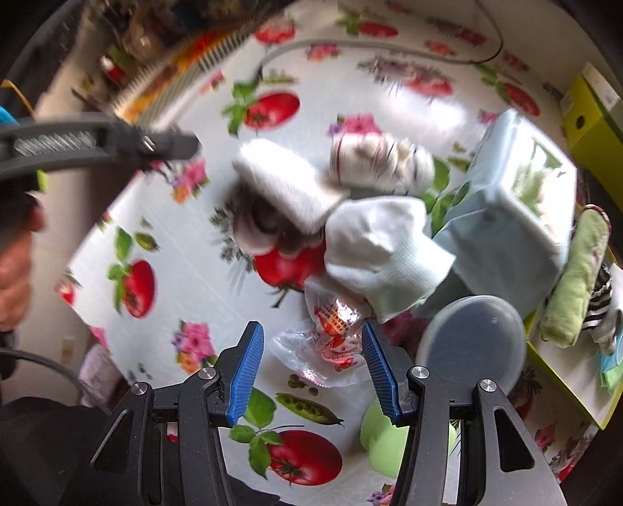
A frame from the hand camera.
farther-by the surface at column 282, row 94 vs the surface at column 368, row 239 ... 9cm.
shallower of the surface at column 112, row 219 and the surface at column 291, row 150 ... The surface at column 291, row 150.
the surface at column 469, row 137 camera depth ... 18cm.
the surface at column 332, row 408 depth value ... 16cm.
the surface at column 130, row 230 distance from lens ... 24cm.
